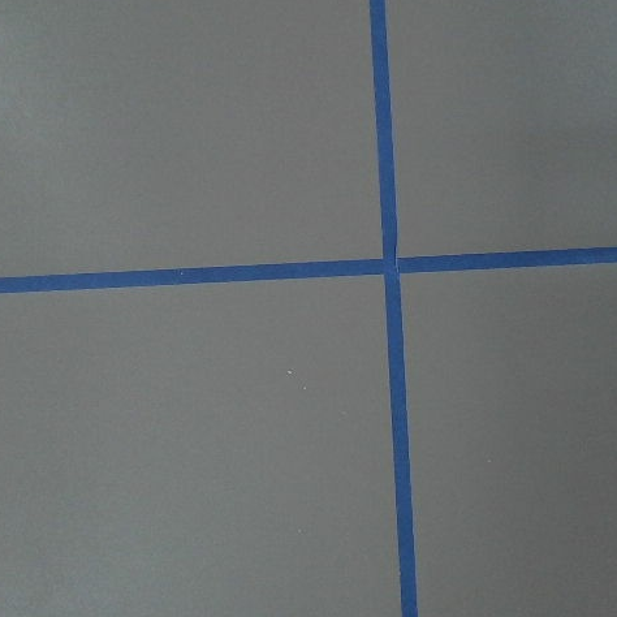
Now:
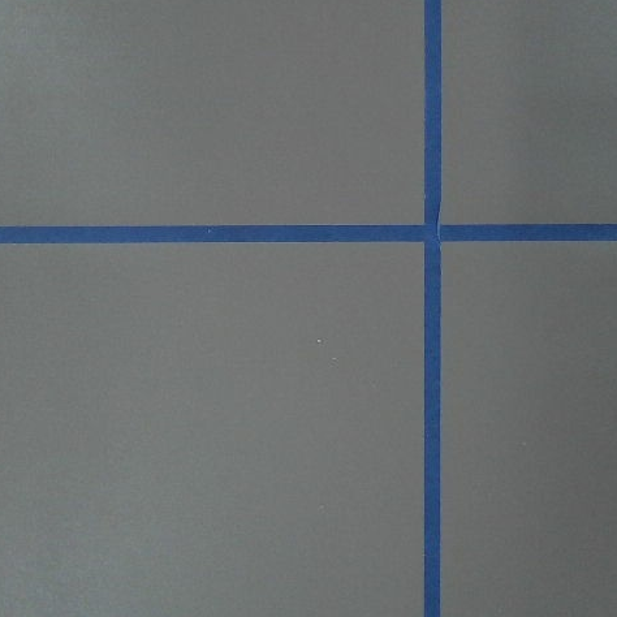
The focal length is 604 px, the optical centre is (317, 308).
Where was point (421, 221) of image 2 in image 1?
[380, 256]
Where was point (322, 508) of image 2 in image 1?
[300, 532]
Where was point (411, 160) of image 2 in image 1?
[368, 199]
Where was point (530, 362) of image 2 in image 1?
[490, 383]
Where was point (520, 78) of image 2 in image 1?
[464, 119]
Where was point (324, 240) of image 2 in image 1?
[290, 277]
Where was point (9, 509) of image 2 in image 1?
[1, 548]
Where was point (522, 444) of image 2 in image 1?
[488, 461]
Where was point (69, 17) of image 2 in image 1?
[45, 83]
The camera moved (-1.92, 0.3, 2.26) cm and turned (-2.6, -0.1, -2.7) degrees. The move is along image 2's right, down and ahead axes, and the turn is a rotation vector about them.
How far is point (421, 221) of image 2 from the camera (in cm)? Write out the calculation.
Match in image 1: (380, 256)
Lens distortion: small
Without the rotation = (380, 256) rotated by (2.6, 0.1, 2.7) degrees = (384, 231)
Shift in x = 384 - 421 = -37 px
Pixels from centre = 384 - 317 = 67 px
Depth = (focal length * move right - pixels from centre * move ahead) / shift = (604 * (-1.92) - 67 * 2.26) / (-37) = (-1159.68 - 151.42) / (-37) = -1311.1 / (-37) = 35.4 cm
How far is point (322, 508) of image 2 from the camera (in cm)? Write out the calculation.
Match in image 1: (300, 532)
Lens distortion: small
Without the rotation = (300, 532) rotated by (2.6, 0.1, 2.7) degrees = (292, 500)
Shift in x = 292 - 322 = -30 px
Pixels from centre = 292 - 317 = -25 px
Depth = (focal length * move right - pixels from centre * move ahead) / shift = (604 * (-1.92) - (-25) * 2.26) / (-30) = (-1159.68 - (-56.5)) / (-30) = -1103.18 / (-30) = 36.8 cm
